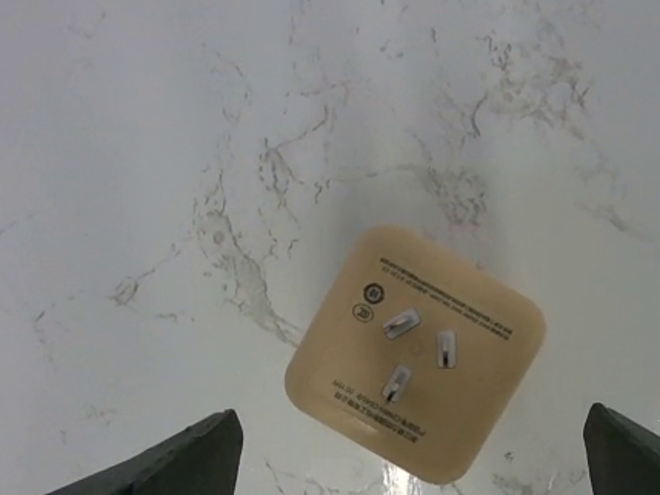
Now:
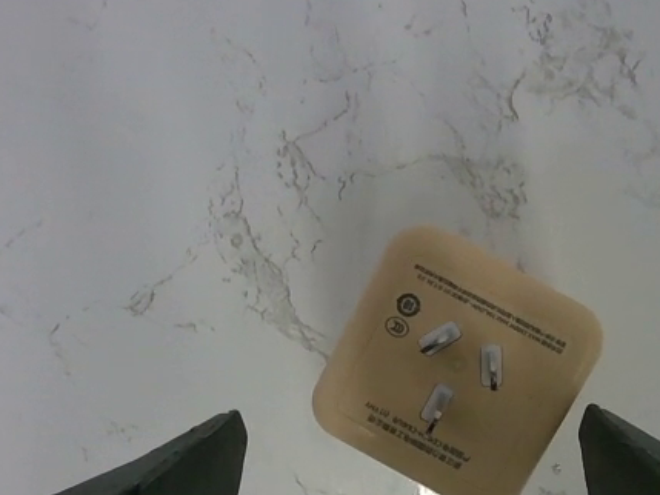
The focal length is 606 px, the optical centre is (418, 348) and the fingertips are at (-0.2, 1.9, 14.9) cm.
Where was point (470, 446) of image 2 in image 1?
[425, 422]
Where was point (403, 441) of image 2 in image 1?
[366, 416]
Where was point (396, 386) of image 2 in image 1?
[360, 366]
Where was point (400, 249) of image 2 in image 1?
[367, 245]
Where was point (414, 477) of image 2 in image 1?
[374, 450]
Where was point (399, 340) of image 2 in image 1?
[364, 324]
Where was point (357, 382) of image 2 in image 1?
[326, 362]
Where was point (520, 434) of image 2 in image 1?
[472, 411]
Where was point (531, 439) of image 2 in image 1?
[481, 415]
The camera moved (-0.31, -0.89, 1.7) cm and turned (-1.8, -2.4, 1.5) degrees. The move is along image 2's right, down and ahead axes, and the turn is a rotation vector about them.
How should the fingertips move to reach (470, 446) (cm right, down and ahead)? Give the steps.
In image 1: (425, 422)
Lens distortion: small
Without the rotation = (425, 422) rotated by (1.8, 2.4, -1.5) degrees = (452, 402)
Shift in y = 402 − 446 = -44 px
Pixels from centre = 402 − 348 = 54 px
Depth = (focal length × move down − pixels from centre × move ahead) ÷ shift = (606 × (-0.89) − 54 × 1.7) ÷ (-44) = (-539.34 − 91.8) ÷ (-44) = -631.14 ÷ (-44) = 14.3 cm
Right of the camera = (x − centre x) × depth ÷ focal length = (470 − 418) × 14.3 ÷ 606 = 1.2 cm
Down from the camera = (y − centre y) × depth ÷ focal length = (446 − 348) × 14.3 ÷ 606 = 2.3 cm
Offset = (right, down, depth) − fingertips = (1.2, 2.3, 14.3) − (-0.2, 1.9, 14.9) = (1.4, 0.4, -0.6) cm
If I closed now, would that point be between the fingertips? yes
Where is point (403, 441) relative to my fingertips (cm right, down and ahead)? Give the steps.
In image 1: (366, 416)
Lens distortion: small
Without the rotation = (366, 416) rotated by (1.8, 2.4, -1.5) degrees = (393, 398)
Shift in y = 398 − 441 = -43 px
Pixels from centre = 398 − 348 = 50 px
Depth = (focal length × move down − pixels from centre × move ahead) ÷ shift = (606 × (-0.89) − 50 × 1.7) ÷ (-43) = (-539.34 − 85) ÷ (-43) = -624.34 ÷ (-43) = 14.5 cm
Right of the camera = (x − centre x) × depth ÷ focal length = (403 − 418) × 14.5 ÷ 606 = -0.4 cm
Down from the camera = (y − centre y) × depth ÷ focal length = (441 − 348) × 14.5 ÷ 606 = 2.2 cm
Offset = (right, down, depth) − fingertips = (-0.4, 2.2, 14.5) − (-0.2, 1.9, 14.9) = (-0.2, 0.3, -0.4) cm
If I closed now, would that point be between the fingertips? yes
